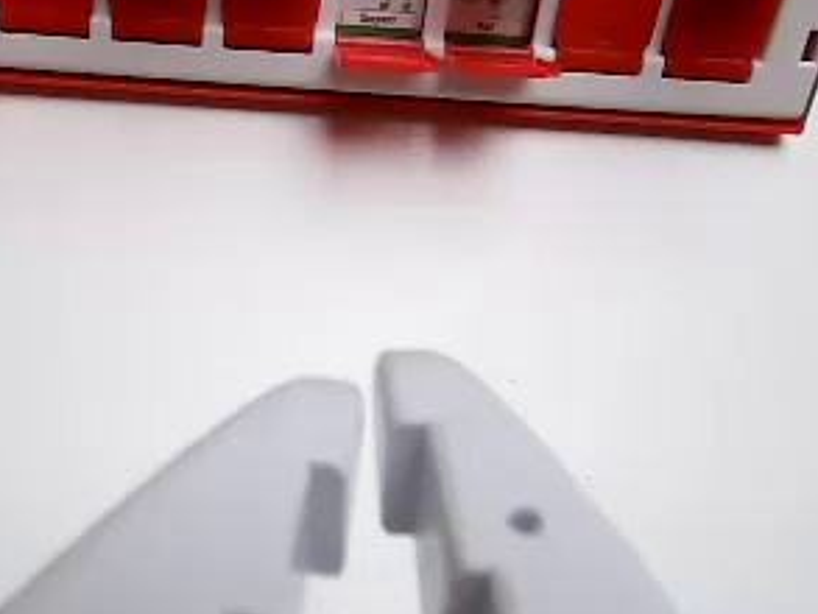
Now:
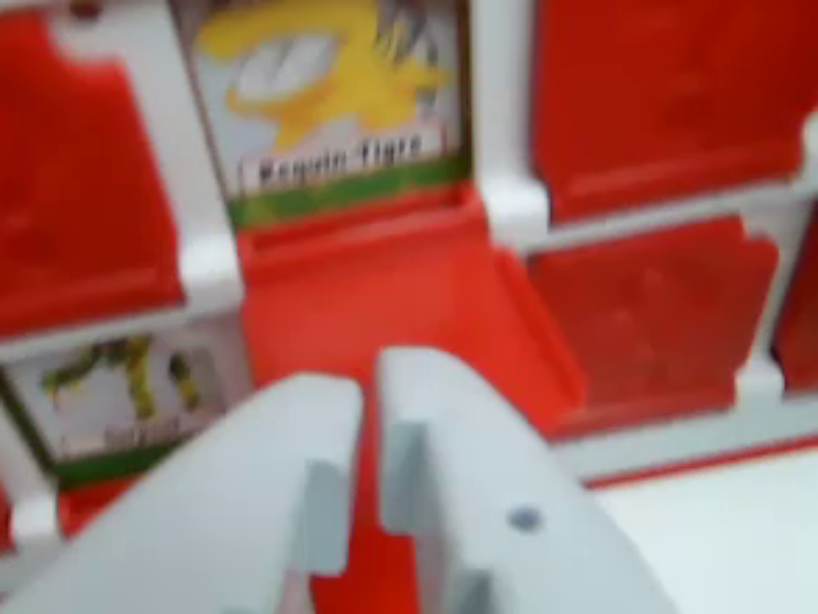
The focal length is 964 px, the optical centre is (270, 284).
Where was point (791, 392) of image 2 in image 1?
[667, 72]
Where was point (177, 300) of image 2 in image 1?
out of view
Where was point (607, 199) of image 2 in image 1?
out of view
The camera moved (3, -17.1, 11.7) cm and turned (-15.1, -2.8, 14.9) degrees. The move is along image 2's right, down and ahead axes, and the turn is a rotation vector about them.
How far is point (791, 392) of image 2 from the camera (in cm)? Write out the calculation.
In image 1: (667, 72)
Lens distortion: small
Corrected for the turn = (667, 72) rotated by (15.1, 2.8, -14.9) degrees = (660, -344)
Parallax in y = -344 − 392 = -736 px
Pixels from centre = -344 − 284 = -628 px
Depth = (focal length × move down − pixels from centre × move ahead) ÷ parallax = (964 × (-17.1) − (-628) × 11.7) ÷ (-736) = (-16484.4 − (-7347.6)) ÷ (-736) = -9136.8 ÷ (-736) = 12.4 cm
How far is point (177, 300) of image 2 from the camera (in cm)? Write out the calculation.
In image 1: out of view, so can't triangulate
Depth ≈ 9.8 cm
